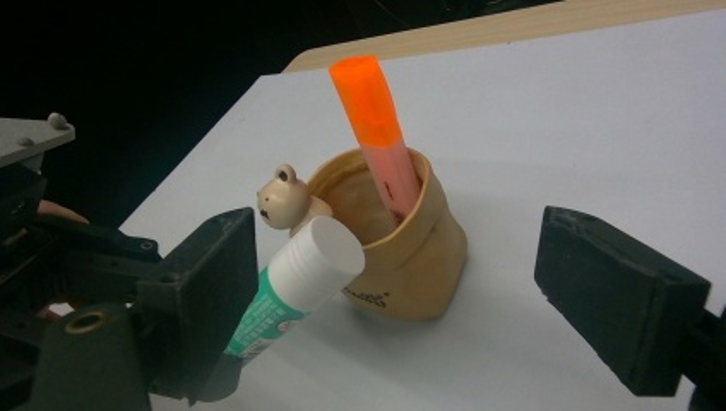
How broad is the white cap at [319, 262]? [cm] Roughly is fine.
approximately 3 cm
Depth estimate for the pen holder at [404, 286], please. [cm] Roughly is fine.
approximately 18 cm
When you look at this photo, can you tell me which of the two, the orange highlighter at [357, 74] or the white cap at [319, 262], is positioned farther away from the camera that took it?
the orange highlighter
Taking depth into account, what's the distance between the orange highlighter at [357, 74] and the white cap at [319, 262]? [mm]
approximately 82 mm
